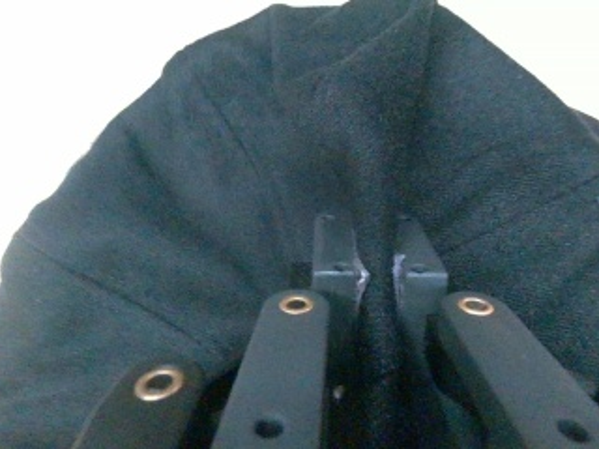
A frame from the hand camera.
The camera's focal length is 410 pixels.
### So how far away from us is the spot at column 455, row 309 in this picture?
The depth is 2.8 in.

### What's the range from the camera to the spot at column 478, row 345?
It's roughly 2.4 in from the lens.

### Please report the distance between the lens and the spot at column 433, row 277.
It's 3.1 in away.

